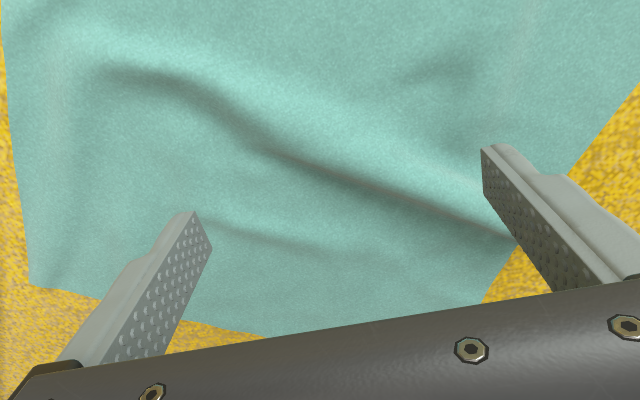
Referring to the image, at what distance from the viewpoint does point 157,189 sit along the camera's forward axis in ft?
0.947

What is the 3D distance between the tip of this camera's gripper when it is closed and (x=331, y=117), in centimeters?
11.0

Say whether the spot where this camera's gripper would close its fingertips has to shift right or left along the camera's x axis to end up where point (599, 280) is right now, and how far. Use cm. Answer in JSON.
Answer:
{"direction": "right", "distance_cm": 4.9}

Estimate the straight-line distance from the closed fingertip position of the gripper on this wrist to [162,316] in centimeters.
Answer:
7.3

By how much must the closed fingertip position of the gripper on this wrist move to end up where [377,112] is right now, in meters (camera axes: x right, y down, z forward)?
(0.032, -0.058, 0.101)

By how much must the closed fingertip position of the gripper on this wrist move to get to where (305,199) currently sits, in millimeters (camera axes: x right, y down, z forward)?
(-17, -1, 136)

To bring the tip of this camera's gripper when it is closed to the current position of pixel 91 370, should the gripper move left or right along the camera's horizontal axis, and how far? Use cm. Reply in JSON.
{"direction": "left", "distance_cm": 4.8}

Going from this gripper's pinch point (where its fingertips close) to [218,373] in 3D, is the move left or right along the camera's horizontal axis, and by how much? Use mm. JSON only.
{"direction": "left", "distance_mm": 23}

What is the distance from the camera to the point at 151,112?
0.260m

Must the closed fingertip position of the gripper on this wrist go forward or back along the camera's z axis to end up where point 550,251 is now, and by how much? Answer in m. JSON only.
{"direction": "back", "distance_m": 0.055}

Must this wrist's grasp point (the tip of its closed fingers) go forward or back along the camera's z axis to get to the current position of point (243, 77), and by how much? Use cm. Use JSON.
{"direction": "forward", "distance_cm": 8.8}

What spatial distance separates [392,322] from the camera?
0.208 feet

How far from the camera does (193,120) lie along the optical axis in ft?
0.857

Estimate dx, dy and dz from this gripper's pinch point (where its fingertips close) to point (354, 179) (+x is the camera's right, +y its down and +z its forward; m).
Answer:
(0.017, -0.015, 0.110)

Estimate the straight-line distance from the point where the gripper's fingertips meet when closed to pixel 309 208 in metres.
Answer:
0.140

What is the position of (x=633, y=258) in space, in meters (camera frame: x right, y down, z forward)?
(0.063, 0.012, 0.078)

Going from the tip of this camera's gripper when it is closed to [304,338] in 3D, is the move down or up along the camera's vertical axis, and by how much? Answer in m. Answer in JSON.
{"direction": "down", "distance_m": 0.022}

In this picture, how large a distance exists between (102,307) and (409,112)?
0.677 ft

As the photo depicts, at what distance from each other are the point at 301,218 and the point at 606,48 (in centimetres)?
22.2

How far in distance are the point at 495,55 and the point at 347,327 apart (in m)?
0.215
